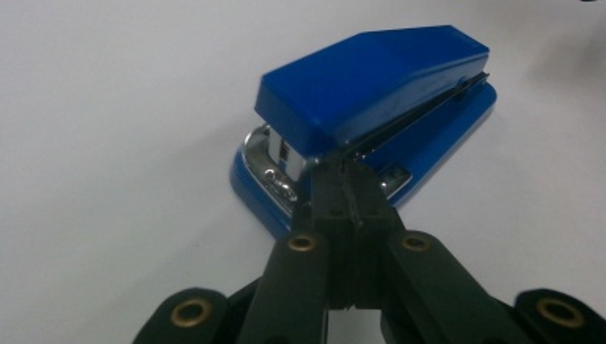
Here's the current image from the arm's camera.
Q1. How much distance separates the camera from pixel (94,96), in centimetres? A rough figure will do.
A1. 16 centimeters

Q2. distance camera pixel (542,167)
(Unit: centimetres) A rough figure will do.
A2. 16 centimeters

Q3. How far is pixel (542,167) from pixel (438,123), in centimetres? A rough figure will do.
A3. 6 centimeters

